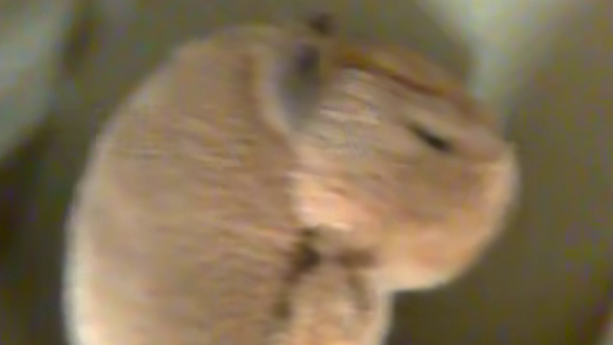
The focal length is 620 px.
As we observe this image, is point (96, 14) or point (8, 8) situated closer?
point (8, 8)

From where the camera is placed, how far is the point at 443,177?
0.125 m

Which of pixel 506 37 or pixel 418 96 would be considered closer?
pixel 418 96

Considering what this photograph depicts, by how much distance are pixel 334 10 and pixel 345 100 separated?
0.226 ft

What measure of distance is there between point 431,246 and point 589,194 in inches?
3.15

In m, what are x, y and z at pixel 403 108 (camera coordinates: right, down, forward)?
(0.019, -0.013, 0.125)

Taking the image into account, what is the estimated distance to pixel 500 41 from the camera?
179mm

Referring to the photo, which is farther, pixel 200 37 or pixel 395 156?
pixel 200 37

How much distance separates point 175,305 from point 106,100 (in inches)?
3.91

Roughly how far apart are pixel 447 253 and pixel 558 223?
7.3 cm

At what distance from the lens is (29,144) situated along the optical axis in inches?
7.82

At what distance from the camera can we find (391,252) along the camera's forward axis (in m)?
0.127

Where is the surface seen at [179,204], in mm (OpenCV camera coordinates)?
(-26, 6, 126)

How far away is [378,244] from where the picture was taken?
0.414 ft

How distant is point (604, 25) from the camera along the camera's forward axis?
0.174m

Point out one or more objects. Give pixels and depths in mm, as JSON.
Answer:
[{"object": "tan plush toy", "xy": [263, 276], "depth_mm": 126}]

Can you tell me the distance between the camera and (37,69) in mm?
184

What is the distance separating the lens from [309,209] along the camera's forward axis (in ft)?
0.413
